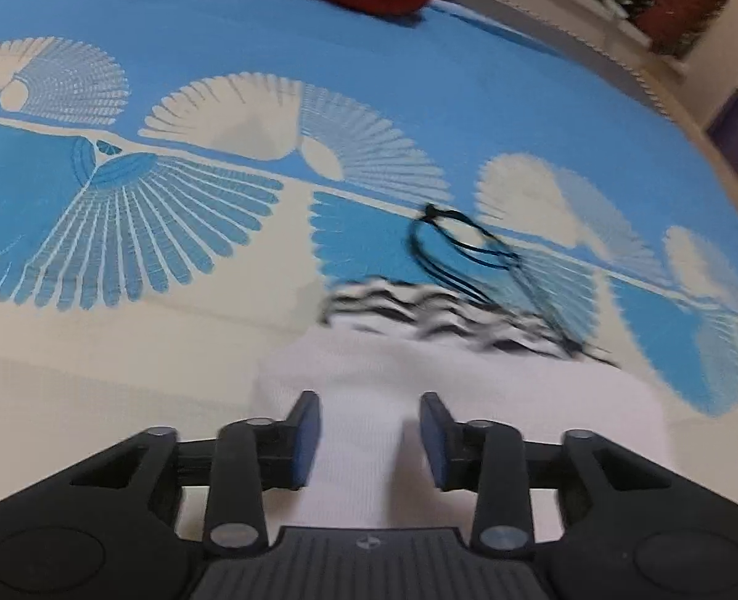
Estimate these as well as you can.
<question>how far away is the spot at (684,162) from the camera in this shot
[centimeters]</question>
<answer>The spot at (684,162) sits about 78.2 cm away.</answer>
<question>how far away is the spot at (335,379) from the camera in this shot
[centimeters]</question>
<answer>The spot at (335,379) sits about 17.8 cm away.</answer>
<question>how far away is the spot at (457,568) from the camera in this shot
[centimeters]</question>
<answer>The spot at (457,568) sits about 5.4 cm away.</answer>
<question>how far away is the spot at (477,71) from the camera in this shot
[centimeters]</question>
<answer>The spot at (477,71) sits about 60.5 cm away.</answer>
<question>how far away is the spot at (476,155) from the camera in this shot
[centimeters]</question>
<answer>The spot at (476,155) sits about 45.6 cm away.</answer>
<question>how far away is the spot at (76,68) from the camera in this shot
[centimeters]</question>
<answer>The spot at (76,68) sits about 33.5 cm away.</answer>
